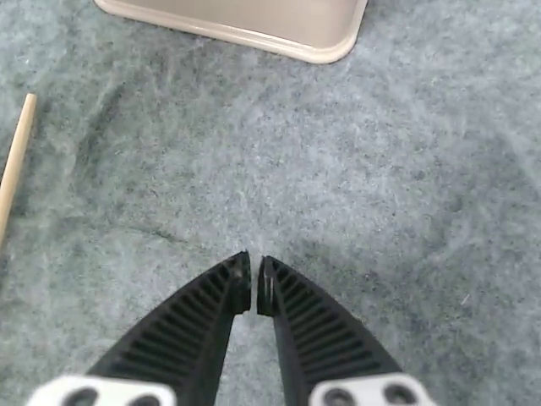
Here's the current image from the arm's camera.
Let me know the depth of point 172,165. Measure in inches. 7.0 inches
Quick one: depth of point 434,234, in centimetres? 16.0 centimetres
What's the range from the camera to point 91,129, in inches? 7.3 inches
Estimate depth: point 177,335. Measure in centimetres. 9.2 centimetres
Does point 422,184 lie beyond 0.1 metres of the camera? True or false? true
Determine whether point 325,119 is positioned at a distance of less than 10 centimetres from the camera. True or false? false
